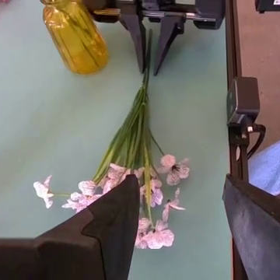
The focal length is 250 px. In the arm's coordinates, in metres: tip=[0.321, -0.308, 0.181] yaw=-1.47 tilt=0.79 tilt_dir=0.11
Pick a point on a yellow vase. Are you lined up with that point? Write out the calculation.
Yellow vase: pixel (75, 39)
Where the gripper would land if lowered vertically: (173, 230)
Offset right in the image ~ -0.120 m
Offset up in the image ~ 0.225 m
Image right, in the arm's axes = (cos(yaw), sin(yaw)) = (cos(-1.47), sin(-1.47)) = (0.101, -0.995)
Image up, in the arm's axes = (-sin(yaw), cos(yaw)) = (0.995, 0.101)
Move = offset right * image right + offset up * image up = -0.120 * (0.101, -0.995) + 0.225 * (0.995, 0.101) = (0.212, 0.142) m
Target = tip + move = (0.321, -0.308) + (0.212, 0.142) = (0.533, -0.166) m
Distance to move = sqrt(0.212**2 + 0.142**2) = 0.255 m
Lined up (within 0.02 m)? 0.255 >= 0.02, so no
